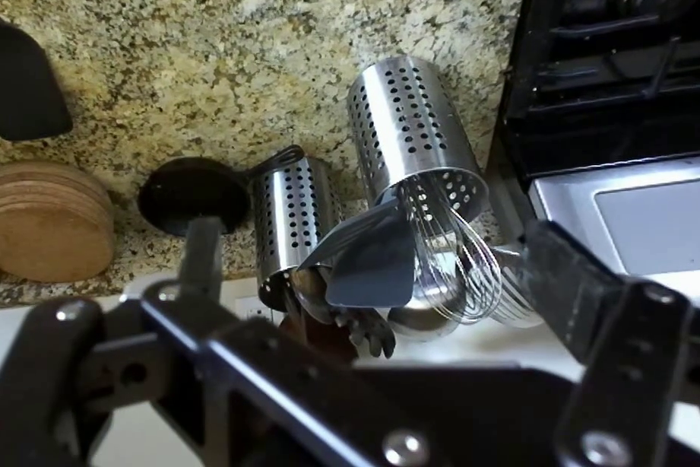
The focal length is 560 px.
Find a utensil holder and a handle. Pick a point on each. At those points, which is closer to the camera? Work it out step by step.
Utensil holder: pixel (406, 125), depth ≈ 57.5 cm
Handle: pixel (291, 154), depth ≈ 72.7 cm
Compare the depths: 57.5 < 72.7
Closer: utensil holder
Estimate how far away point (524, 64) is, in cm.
64.5
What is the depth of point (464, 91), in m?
0.69
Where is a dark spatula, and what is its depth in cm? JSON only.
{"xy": [4, 58], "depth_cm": 60.9}
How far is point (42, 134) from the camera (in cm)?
67.5
